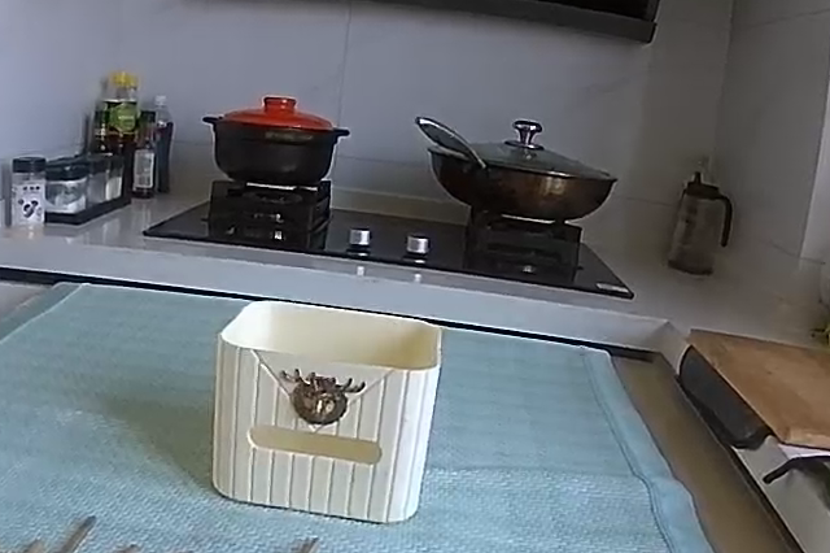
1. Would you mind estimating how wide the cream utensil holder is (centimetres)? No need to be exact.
Something like 16 centimetres.
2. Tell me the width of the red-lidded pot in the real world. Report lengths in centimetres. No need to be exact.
That'd be about 21 centimetres.
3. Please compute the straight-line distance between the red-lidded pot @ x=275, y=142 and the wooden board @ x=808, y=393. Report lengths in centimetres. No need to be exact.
It's about 90 centimetres.
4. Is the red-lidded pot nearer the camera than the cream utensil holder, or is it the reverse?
The cream utensil holder, it seems.
